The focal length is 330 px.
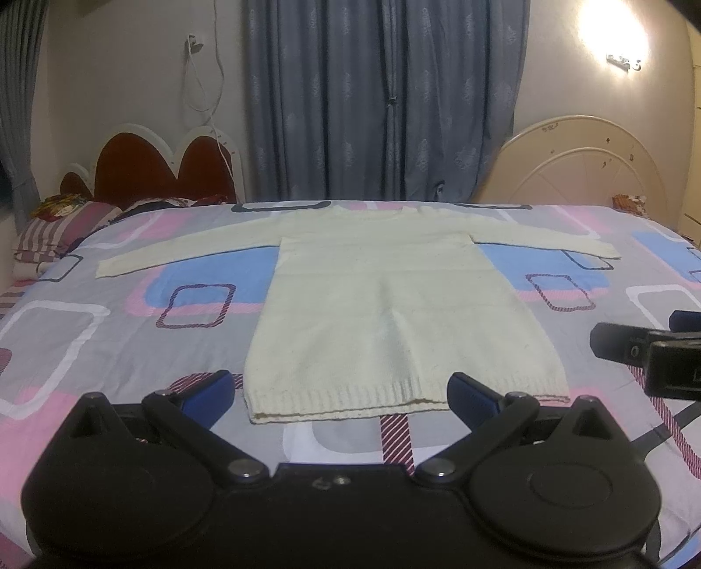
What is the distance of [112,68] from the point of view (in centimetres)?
121.1

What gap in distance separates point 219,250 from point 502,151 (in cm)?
158.0

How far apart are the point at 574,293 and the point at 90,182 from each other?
2.346m

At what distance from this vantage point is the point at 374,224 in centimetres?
68.1

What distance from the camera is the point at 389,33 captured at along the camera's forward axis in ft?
3.837

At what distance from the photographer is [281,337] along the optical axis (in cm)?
40.4

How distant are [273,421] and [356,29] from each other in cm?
166.9

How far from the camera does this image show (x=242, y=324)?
0.433 m

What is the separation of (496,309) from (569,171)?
1.779m

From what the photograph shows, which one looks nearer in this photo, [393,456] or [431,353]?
[393,456]

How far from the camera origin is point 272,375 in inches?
13.77

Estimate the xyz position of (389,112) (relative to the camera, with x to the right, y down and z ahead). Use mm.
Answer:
(234, -920, 1420)

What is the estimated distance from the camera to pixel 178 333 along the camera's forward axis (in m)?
0.420

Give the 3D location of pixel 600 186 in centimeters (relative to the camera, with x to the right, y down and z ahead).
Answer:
(168.2, -72.4, 153.3)

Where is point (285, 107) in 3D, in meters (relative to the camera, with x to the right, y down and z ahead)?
(-0.270, -0.908, 1.356)

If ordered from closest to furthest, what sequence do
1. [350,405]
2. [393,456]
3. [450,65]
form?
[393,456], [350,405], [450,65]

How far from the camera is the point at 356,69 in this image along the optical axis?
1297 mm

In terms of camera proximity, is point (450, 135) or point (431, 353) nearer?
point (431, 353)

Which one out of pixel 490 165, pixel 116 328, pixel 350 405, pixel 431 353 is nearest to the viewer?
pixel 350 405

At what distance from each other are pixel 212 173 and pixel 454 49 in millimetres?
1422

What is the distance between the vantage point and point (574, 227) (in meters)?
0.672

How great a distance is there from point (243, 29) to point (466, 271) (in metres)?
1.676
